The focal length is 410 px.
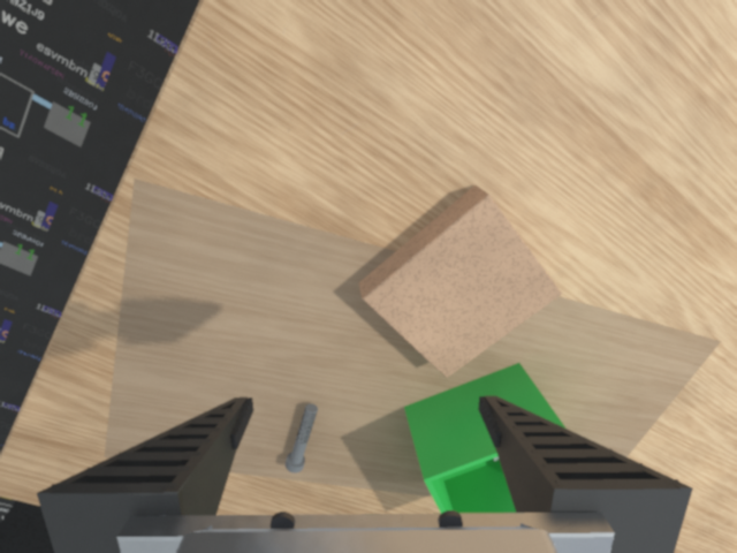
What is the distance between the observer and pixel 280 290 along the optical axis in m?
0.277

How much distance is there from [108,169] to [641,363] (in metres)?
1.008

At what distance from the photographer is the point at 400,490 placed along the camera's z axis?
0.382 meters

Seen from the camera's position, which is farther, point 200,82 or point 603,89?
point 603,89

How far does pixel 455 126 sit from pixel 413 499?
0.335 meters

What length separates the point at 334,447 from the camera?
0.348 meters

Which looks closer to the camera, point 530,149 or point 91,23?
point 530,149

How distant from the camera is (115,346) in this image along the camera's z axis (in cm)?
28.0

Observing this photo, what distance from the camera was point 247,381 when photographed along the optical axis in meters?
0.306

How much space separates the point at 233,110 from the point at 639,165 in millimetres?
255

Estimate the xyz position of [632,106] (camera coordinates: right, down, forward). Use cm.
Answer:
(16.1, -10.3, 25.0)

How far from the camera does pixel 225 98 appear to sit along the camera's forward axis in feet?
0.728

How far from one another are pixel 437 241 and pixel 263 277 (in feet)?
0.377

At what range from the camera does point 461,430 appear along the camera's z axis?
0.297m

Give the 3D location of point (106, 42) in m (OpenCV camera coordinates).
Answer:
(-0.503, -0.450, 0.790)

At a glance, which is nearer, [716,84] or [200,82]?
[200,82]

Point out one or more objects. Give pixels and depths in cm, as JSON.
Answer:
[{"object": "box", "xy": [460, 283], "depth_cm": 26.3}, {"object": "bolt", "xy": [301, 440], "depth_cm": 32.3}, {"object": "bin", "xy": [468, 442], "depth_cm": 28.7}]

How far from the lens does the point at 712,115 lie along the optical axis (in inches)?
10.19
